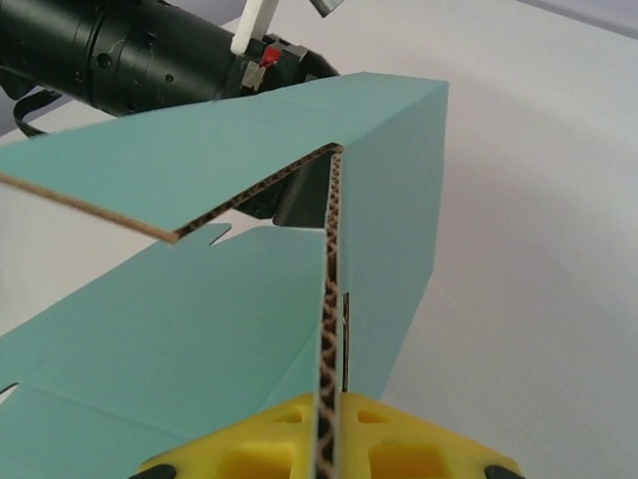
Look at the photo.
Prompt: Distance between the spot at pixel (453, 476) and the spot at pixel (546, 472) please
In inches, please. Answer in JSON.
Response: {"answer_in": 9.4}

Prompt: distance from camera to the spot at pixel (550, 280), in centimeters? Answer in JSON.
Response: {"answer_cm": 32.3}

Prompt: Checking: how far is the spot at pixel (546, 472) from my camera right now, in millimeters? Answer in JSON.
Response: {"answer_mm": 251}

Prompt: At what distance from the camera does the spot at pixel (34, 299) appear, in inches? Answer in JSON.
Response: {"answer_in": 15.7}

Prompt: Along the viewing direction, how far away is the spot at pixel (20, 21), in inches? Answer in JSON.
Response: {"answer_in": 7.6}

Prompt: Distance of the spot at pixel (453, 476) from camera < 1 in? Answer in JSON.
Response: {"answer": false}

